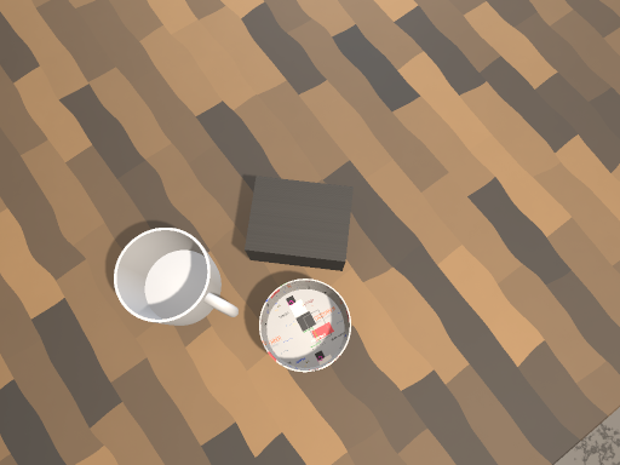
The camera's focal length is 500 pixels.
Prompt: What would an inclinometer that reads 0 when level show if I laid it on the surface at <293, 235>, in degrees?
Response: 0

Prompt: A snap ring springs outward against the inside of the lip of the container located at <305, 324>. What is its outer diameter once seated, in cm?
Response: 7.8

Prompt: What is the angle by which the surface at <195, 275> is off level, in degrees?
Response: 0

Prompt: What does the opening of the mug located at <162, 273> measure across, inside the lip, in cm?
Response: 7.7

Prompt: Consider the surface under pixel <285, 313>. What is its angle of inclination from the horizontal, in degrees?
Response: 0

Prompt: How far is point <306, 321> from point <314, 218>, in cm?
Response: 10.0

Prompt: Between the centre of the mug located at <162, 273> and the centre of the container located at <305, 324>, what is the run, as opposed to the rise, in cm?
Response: 12.8

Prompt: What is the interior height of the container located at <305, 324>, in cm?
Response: 4.2

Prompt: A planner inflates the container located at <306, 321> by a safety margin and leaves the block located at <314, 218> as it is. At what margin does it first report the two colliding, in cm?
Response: 2.0

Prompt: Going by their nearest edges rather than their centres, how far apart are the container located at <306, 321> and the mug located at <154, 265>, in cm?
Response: 2.1

